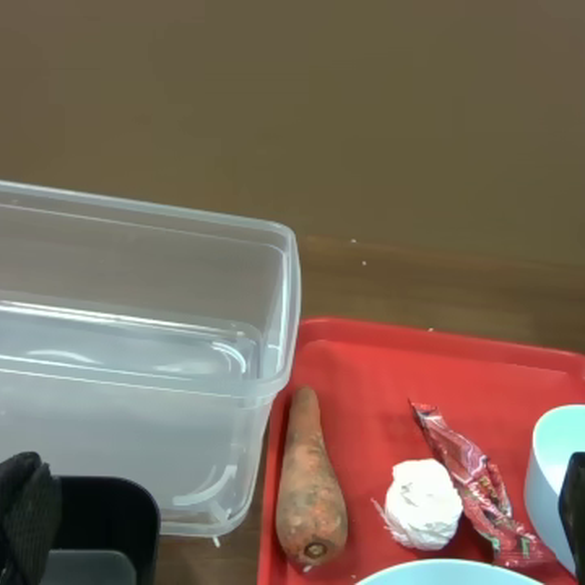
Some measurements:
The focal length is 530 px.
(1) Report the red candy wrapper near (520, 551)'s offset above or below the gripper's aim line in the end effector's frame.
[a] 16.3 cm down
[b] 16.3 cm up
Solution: a
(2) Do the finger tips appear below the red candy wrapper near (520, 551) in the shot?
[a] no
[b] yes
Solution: a
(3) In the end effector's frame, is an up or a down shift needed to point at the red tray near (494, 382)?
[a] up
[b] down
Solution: b
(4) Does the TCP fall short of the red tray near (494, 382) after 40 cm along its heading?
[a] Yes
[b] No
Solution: b
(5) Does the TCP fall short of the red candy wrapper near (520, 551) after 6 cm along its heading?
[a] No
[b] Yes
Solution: b
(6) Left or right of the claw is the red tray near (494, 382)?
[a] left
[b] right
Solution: b
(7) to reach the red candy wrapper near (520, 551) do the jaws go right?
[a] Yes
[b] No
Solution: a
